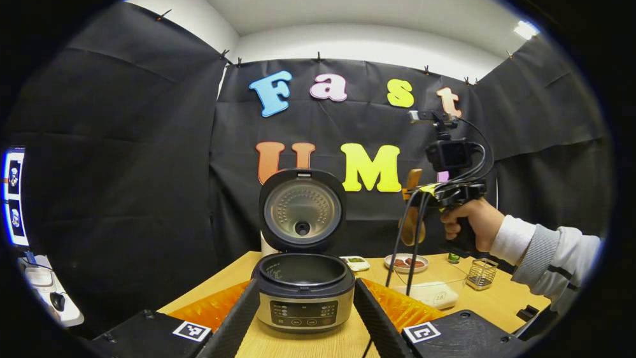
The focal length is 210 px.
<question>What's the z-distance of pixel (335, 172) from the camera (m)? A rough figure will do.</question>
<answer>1.07 m</answer>
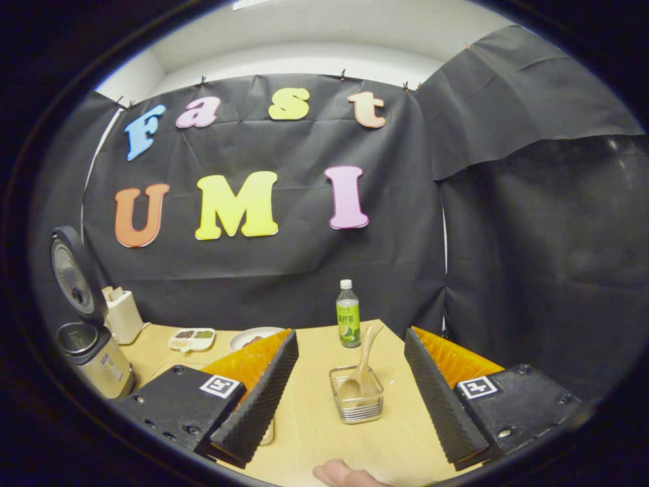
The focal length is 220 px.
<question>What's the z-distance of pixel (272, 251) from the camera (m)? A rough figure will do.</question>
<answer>0.85 m</answer>
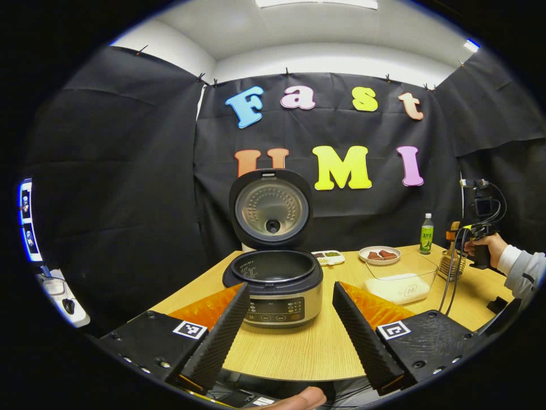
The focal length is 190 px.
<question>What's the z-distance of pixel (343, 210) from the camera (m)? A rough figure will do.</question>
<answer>0.96 m</answer>
